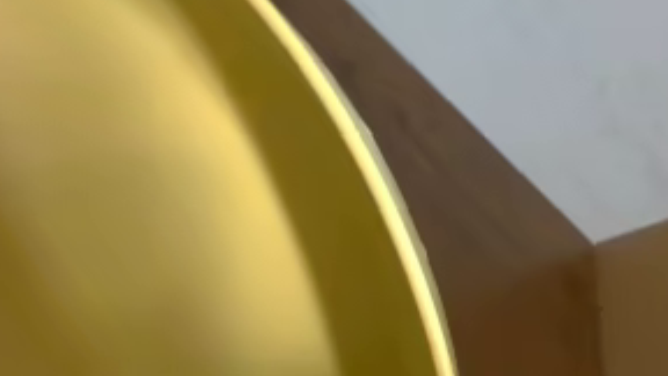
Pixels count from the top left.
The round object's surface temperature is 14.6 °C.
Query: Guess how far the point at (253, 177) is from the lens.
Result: ~115 mm
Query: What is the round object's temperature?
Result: 14.6 °C
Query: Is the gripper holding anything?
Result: No gripper is visible, so can't tell
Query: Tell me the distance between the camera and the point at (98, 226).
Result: ~131 mm
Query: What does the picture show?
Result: A close-up of a round yellow object with a raised rim, beside brown wood-like surfaces and a pale grey area.
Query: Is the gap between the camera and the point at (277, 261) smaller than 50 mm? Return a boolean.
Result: false
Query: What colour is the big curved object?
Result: Yellow
